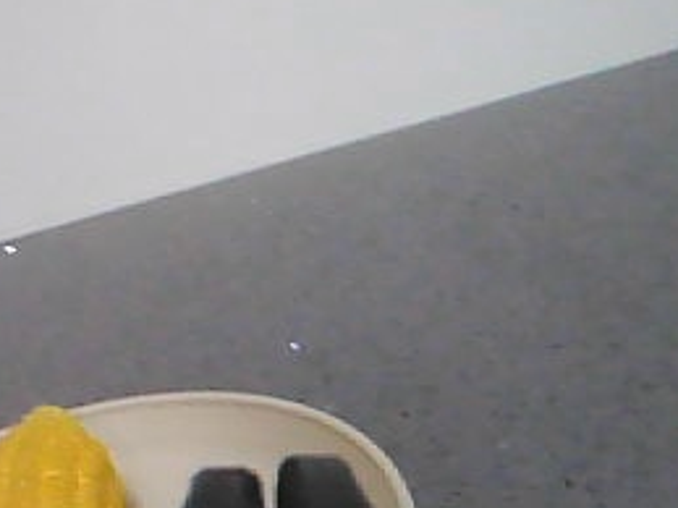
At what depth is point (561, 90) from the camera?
0.641 meters

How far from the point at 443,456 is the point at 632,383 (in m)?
0.058

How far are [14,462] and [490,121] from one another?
35.4 centimetres

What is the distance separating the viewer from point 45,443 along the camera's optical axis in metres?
0.335

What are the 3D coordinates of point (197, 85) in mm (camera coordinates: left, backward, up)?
(71, -650, 86)

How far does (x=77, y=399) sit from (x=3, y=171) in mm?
242

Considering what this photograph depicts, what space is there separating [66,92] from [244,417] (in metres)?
0.331

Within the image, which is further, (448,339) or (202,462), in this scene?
(448,339)

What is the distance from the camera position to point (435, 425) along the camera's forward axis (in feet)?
1.217

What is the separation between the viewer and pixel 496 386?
0.384m

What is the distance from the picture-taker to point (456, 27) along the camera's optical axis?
0.652 metres

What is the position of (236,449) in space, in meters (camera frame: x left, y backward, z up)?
(0.028, -0.354, -0.053)

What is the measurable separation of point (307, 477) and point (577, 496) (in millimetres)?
224

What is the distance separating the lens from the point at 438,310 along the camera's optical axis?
44.2 cm

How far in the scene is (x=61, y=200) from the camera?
662 mm

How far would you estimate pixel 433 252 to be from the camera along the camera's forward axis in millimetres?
492

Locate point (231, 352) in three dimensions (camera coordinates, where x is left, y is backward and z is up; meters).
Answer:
(0.037, -0.450, -0.034)

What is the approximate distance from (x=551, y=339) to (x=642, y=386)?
0.043 meters

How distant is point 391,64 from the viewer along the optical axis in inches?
25.82
